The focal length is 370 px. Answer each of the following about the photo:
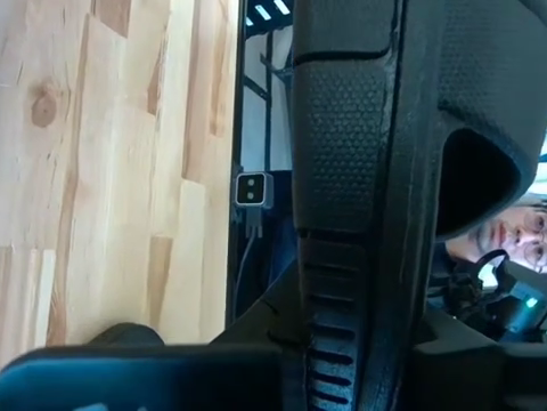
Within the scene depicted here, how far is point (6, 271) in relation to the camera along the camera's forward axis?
27.1cm

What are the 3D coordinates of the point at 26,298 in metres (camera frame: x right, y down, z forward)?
(-0.179, 0.068, 0.282)

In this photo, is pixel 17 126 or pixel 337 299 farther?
pixel 17 126

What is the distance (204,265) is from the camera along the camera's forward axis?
46.1 centimetres

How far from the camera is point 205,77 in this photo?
482mm

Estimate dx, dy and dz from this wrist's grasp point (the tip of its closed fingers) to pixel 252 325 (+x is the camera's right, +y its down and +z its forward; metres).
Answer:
(-0.023, 0.001, -0.044)

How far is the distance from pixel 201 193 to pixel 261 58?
2221 mm

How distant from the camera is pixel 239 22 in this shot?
56.1 cm

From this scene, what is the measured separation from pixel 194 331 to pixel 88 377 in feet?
1.406

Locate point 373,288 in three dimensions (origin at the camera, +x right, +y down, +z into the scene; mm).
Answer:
(16, 13, 59)

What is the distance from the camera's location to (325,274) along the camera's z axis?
0.061 m

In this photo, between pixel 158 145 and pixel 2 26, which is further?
pixel 158 145

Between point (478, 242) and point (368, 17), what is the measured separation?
0.986m

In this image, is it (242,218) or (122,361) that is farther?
(242,218)

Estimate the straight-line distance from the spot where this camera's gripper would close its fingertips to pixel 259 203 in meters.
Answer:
0.391

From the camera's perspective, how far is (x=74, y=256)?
0.316m

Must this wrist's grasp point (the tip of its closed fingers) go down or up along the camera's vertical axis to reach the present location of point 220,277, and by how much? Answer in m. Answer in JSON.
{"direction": "down", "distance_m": 0.074}

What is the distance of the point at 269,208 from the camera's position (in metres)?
0.498

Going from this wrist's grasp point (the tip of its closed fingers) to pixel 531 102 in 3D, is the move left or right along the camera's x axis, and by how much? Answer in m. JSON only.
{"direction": "right", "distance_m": 0.027}

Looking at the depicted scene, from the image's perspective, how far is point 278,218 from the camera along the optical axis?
20.49 inches

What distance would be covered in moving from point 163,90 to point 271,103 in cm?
221.0

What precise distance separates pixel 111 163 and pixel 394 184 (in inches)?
13.47

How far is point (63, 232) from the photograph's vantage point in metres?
0.309

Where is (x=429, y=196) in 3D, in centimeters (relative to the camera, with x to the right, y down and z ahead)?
(2.4, -0.1, 5.6)

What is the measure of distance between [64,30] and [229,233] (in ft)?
0.944

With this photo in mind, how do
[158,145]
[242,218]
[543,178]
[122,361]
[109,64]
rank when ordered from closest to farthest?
[122,361], [109,64], [158,145], [242,218], [543,178]

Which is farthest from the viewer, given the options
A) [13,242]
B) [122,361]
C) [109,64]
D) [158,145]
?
[158,145]
